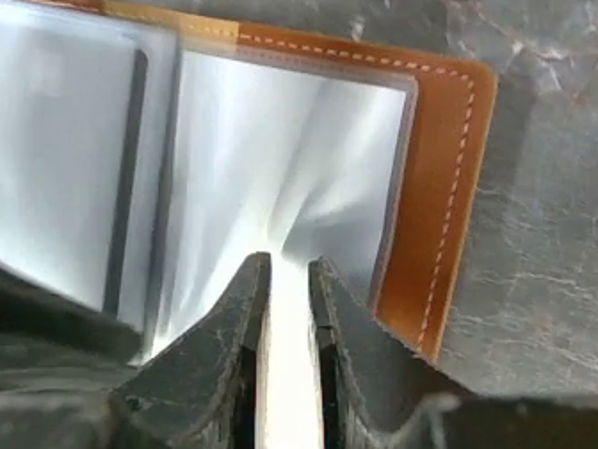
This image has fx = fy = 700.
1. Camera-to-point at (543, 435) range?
3.4 cm.
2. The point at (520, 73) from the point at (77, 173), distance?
10.9 cm.
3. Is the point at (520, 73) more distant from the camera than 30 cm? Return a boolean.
False
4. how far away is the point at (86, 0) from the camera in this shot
17.8 cm.
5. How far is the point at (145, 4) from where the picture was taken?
17.2 cm.
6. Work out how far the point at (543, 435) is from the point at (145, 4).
16.1 cm.
